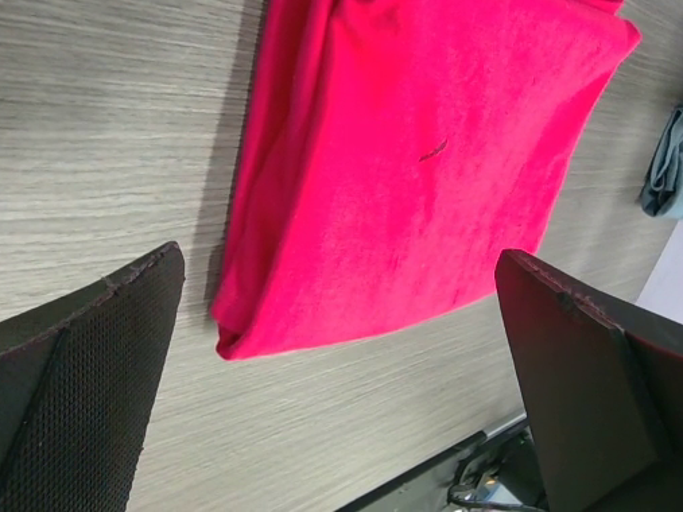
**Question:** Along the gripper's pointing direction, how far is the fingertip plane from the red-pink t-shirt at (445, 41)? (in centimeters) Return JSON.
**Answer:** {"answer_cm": 9.4}

